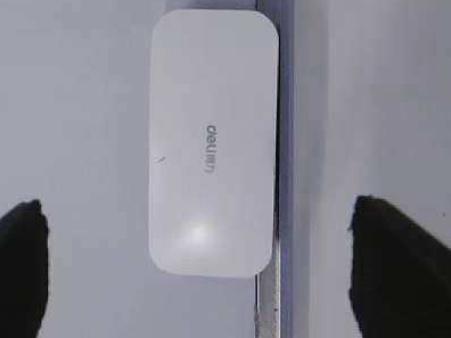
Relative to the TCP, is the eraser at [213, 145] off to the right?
Yes
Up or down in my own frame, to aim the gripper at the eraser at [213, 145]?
Down
